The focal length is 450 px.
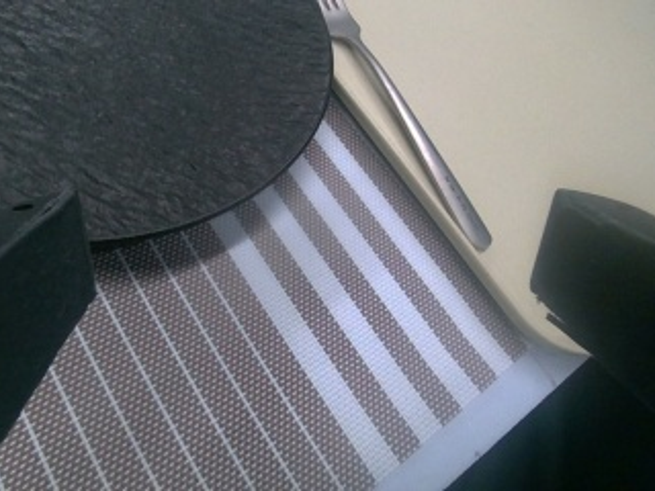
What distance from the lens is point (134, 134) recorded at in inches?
6.91

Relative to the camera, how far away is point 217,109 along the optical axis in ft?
0.623

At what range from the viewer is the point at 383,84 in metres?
0.230

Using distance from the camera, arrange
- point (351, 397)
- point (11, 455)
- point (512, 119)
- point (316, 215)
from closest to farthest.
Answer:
1. point (11, 455)
2. point (351, 397)
3. point (316, 215)
4. point (512, 119)

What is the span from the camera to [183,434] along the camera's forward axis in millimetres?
147

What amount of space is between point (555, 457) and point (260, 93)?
195 millimetres

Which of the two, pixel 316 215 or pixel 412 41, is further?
pixel 412 41

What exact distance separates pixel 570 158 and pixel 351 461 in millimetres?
198

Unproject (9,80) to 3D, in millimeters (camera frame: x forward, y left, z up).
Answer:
(171, 132, 69)

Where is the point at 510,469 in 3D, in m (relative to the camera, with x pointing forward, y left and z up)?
(0.177, -0.070, -0.086)

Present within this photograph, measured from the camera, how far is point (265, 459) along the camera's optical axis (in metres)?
0.152

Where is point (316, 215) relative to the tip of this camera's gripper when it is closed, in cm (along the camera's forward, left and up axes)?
(9.0, 0.0, 0.9)

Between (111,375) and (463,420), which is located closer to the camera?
(111,375)

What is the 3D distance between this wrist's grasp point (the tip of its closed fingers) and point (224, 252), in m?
0.080

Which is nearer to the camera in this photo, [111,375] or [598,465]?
[111,375]

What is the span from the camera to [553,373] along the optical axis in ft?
0.656

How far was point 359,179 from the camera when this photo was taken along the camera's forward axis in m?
0.213

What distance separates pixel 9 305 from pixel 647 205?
0.961ft

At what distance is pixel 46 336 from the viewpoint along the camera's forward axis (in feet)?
0.224

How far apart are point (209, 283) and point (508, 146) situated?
0.566 feet

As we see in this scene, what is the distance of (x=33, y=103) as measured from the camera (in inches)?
6.70

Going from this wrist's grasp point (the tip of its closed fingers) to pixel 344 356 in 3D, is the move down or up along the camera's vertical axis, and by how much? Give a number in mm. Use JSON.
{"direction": "down", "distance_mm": 48}

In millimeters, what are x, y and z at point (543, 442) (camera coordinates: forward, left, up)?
(186, -86, -79)

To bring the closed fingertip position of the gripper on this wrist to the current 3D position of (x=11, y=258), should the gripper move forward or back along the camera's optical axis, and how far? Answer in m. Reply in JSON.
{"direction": "back", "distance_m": 0.048}

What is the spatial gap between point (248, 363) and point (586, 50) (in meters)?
0.294

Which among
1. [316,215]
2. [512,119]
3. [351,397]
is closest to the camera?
[351,397]

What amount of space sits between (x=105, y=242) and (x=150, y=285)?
2.7cm
